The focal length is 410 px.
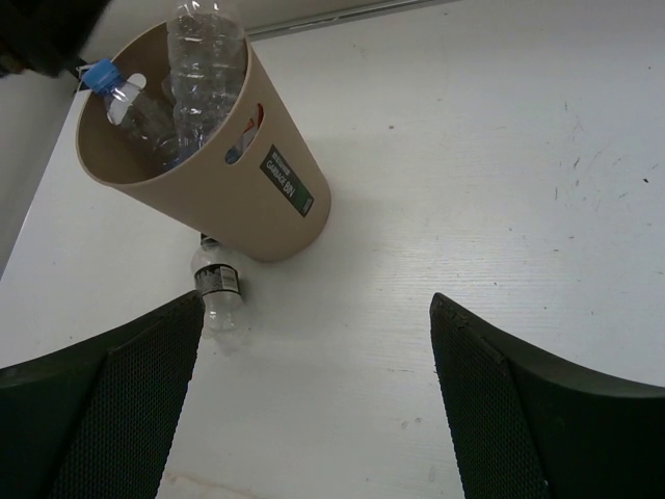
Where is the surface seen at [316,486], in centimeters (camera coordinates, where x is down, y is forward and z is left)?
(25.1, 44.0, 1.8)

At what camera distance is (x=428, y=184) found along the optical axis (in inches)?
20.41

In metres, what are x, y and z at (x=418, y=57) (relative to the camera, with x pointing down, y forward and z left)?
(-0.291, 0.593, -0.125)

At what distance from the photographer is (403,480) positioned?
0.414 meters

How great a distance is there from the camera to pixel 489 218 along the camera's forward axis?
476mm

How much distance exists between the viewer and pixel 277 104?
398mm

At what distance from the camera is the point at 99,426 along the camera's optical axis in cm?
8.5

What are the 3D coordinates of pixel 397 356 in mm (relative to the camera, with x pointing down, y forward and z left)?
(113, 458, -73)

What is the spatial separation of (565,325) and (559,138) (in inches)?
8.84

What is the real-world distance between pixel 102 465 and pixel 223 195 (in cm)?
31.6

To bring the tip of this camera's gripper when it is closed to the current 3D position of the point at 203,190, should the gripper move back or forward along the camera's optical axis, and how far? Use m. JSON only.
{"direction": "forward", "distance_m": 0.210}

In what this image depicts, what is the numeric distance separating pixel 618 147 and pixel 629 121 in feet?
0.117

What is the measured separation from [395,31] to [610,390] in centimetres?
67.4

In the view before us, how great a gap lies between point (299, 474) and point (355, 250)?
26.9 cm

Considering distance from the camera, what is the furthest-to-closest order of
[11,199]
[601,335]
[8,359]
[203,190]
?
1. [11,199]
2. [8,359]
3. [601,335]
4. [203,190]

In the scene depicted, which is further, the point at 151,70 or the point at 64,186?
the point at 64,186

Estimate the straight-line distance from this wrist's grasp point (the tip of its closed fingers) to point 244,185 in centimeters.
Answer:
26.2

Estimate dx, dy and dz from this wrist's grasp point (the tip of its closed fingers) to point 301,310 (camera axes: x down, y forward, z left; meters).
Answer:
(0.052, 0.368, 0.033)

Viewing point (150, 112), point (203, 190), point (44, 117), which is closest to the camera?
point (203, 190)

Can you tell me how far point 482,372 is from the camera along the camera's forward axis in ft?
0.311

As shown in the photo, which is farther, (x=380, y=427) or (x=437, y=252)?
(x=437, y=252)

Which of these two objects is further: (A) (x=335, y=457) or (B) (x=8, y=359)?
(B) (x=8, y=359)

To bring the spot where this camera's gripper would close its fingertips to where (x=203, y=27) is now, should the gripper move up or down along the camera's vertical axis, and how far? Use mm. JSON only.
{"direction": "up", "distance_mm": 202}

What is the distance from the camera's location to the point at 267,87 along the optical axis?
373 mm

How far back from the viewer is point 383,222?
52.1cm

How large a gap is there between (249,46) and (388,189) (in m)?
0.256

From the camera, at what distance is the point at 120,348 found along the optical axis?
0.306 ft
